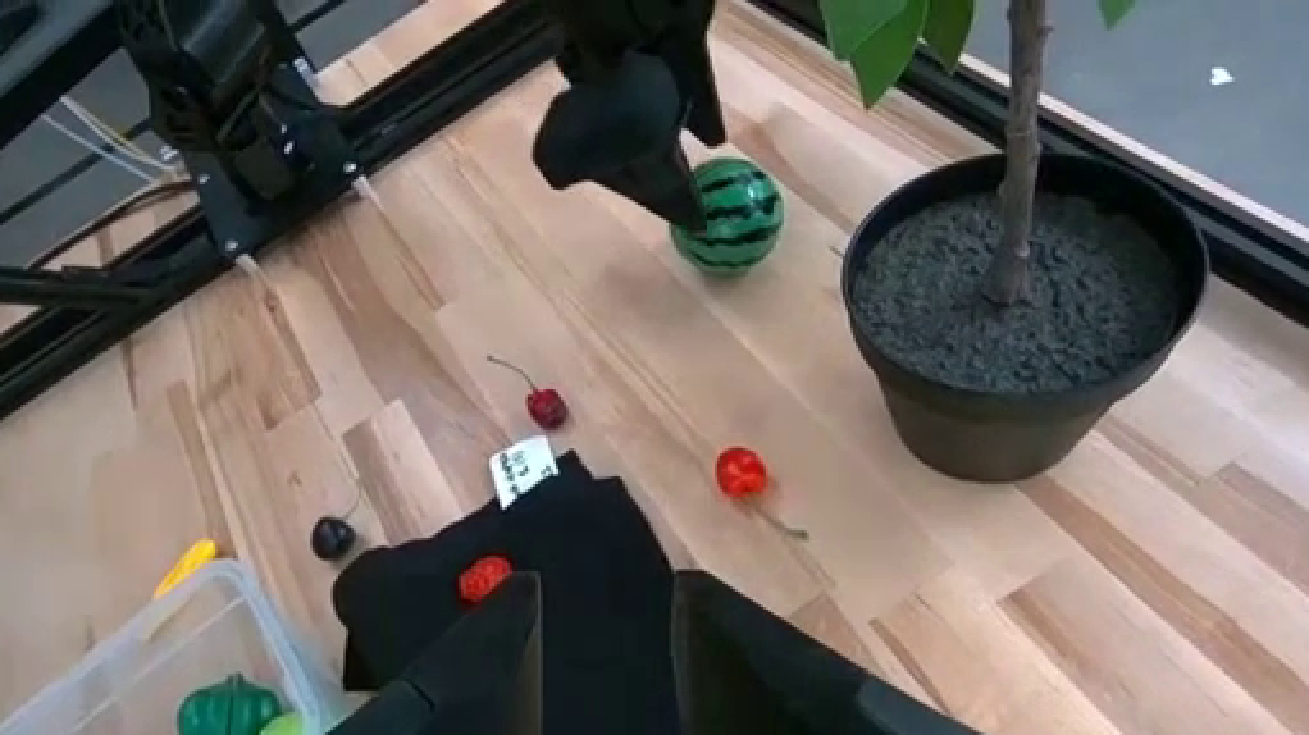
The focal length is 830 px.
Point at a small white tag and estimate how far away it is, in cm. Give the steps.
Location: (526, 462)
Endpoints: (496, 483), (551, 455)
Size in the image = √((551 - 496)² + (483 - 455)²) = 62 px
True size ≈ 3.4 cm
Distance = focal length · true size / size in the image = 830 · 3.4 / 62 = 45.5 cm
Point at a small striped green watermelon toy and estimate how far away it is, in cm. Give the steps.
Location: (741, 195)
Endpoints: (708, 272), (752, 166)
Size in the image = √((752 - 708)² + (272 - 166)²) = 115 px
True size ≈ 6.0 cm
Distance = focal length · true size / size in the image = 830 · 6.0 / 115 = 43.3 cm
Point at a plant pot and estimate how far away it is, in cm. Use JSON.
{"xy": [992, 436], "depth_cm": 32.4}
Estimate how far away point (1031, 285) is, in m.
0.323
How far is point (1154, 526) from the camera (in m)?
0.340
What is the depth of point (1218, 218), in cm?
38.1
